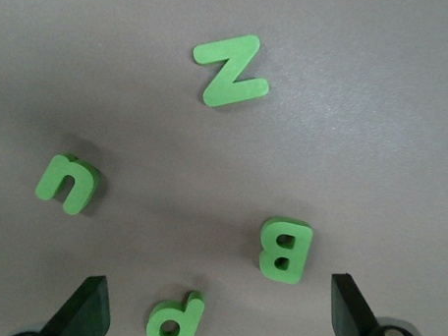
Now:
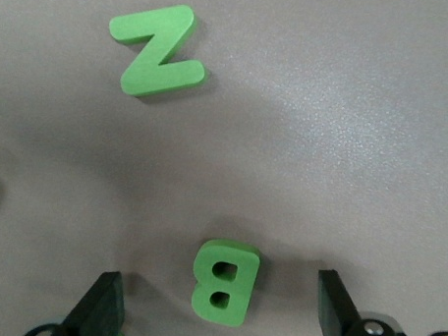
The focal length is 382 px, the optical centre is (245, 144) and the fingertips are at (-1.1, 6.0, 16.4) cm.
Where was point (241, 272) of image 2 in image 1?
[298, 242]
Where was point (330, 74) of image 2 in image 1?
[364, 85]
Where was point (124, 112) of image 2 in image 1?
[204, 118]
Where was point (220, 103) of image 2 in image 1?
[278, 110]
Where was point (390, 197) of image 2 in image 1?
[411, 180]
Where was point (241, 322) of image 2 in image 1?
[298, 280]
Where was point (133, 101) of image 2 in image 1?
[211, 110]
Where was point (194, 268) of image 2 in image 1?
[261, 240]
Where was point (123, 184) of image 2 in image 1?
[203, 175]
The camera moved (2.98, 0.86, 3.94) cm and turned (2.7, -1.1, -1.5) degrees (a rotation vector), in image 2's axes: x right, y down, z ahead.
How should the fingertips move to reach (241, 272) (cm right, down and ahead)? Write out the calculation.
Same point in image 1: (298, 242)
Lens distortion: small
Corrected for the turn = (298, 242) rotated by (-2.7, 1.1, 1.5) degrees = (303, 263)
Disparity in x = 303 - 241 = 62 px
Pixels from centre = 303 - 245 = 58 px
Depth = (focal length · move right - pixels from centre · move ahead) / disparity = (382 · 2.98 - 58 · 3.94) / 62 = (1138.36 - 228.52) / 62 = 909.84 / 62 = 14.7 cm
Right of the camera = (x - centre x) · depth / focal length = (241 - 245) · 14.7 / 382 = -0.2 cm
Down from the camera = (y - centre y) · depth / focal length = (272 - 144) · 14.7 / 382 = 4.9 cm
From the fingertips = (right, down, depth) - fingertips = (-0.2, 4.9, 14.7) - (-1.1, 6.0, 16.4) = (0.9, -1.1, -1.7) cm
Between the fingers? maybe
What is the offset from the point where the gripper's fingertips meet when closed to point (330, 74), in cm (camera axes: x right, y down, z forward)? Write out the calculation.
Same point in image 1: (364, 85)
Lens distortion: small
Corrected for the turn = (364, 85) rotated by (-2.7, 1.1, 1.5) degrees = (373, 106)
Disparity in x = 373 - 330 = 43 px
Pixels from centre = 373 - 245 = 128 px
Depth = (focal length · move right - pixels from centre · move ahead) / disparity = (382 · 2.98 - 128 · 3.94) / 43 = (1138.36 - 504.32) / 43 = 634.04 / 43 = 14.7 cm
Right of the camera = (x - centre x) · depth / focal length = (330 - 245) · 14.7 / 382 = 3.3 cm
Down from the camera = (y - centre y) · depth / focal length = (74 - 144) · 14.7 / 382 = -2.7 cm
From the fingertips = (right, down, depth) - fingertips = (3.3, -2.7, 14.7) - (-1.1, 6.0, 16.4) = (4.4, -8.7, -1.7) cm
Between the fingers? no
